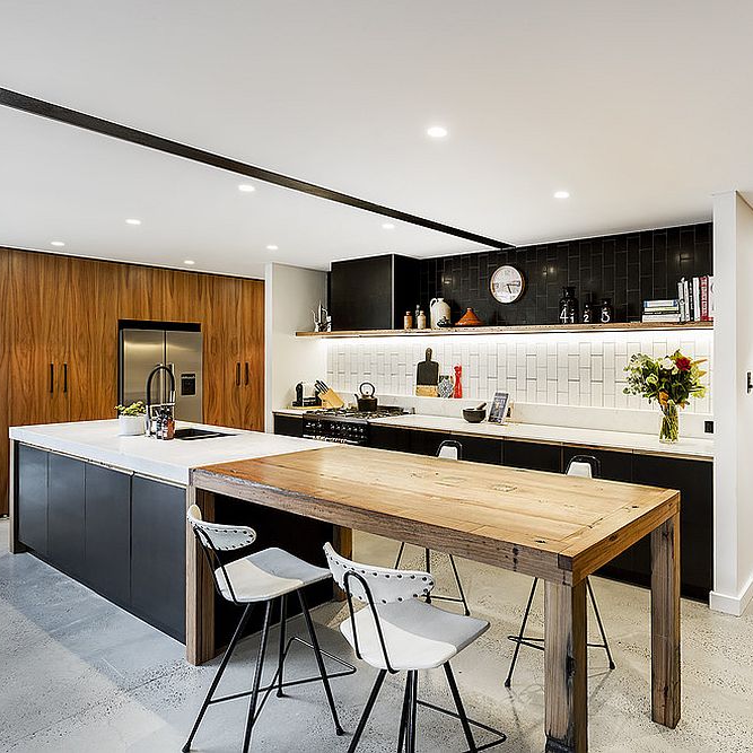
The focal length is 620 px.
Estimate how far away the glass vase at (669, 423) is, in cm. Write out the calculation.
Endpoints: (670, 403), (669, 443)
Real size ≈ 26.5 cm
Size in pixels = √((670 - 669)² + (443 - 403)²) = 40 px
Depth = focal length × real size / size in pixels = 620 × 26.5 / 40 = 410.8 cm
